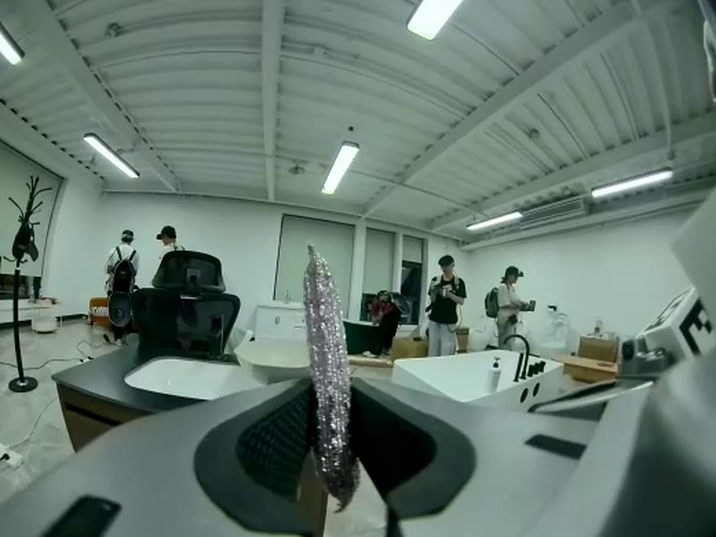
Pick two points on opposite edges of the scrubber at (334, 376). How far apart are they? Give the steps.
Physical size ~ 1.8 cm
Endpoints: (312, 379), (349, 375)
Apparent size = sqrt((349 - 312)**2 + (379 - 375)**2) = 37 px
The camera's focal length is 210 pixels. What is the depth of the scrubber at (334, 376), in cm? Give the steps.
Distance = focal length * physical size / apparent size = 210 * 1.8 / 37 = 10.2 cm
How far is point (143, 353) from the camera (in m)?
0.66
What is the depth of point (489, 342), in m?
3.95
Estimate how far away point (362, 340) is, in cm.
347.2
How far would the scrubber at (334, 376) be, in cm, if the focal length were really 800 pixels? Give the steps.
Distance = focal length * physical size / apparent size = 800 * 1.8 / 37 = 38.9 cm
